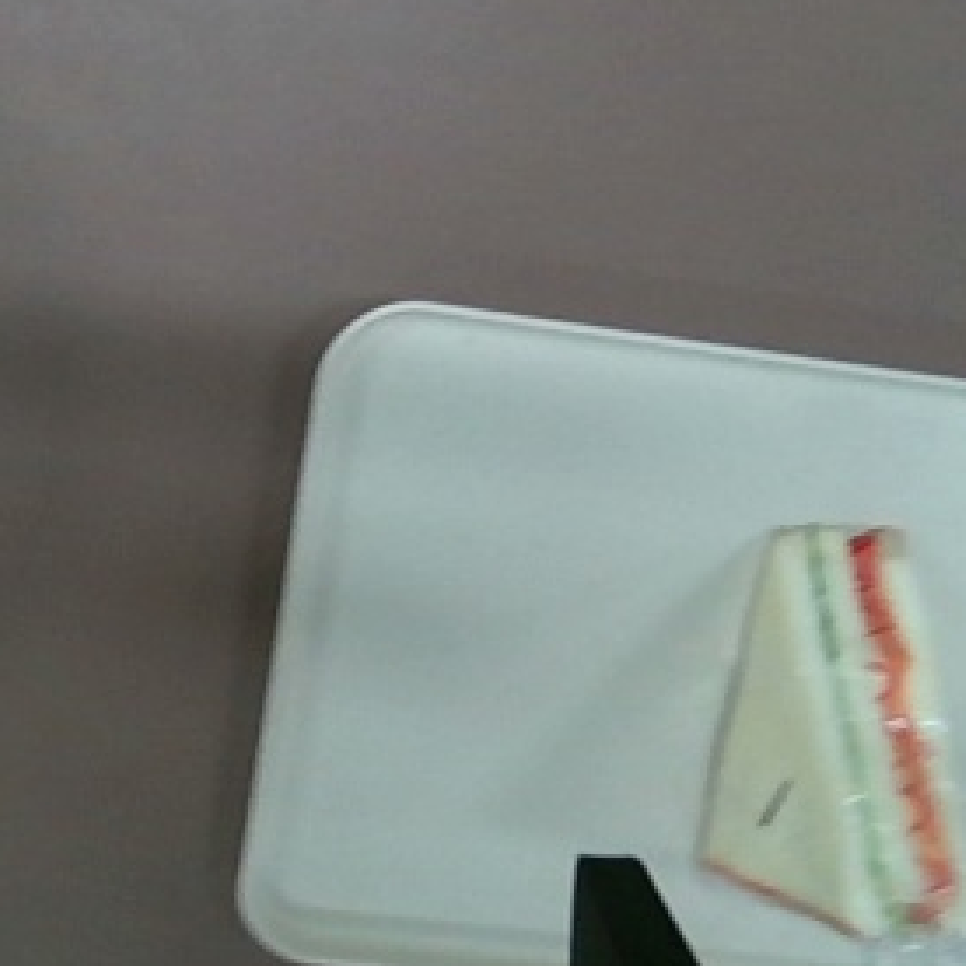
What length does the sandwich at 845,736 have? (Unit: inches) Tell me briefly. That's around 5.6 inches.
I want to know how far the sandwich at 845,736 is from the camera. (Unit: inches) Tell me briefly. The depth is 18.2 inches.
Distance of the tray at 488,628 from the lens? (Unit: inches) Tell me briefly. About 20.2 inches from the camera.
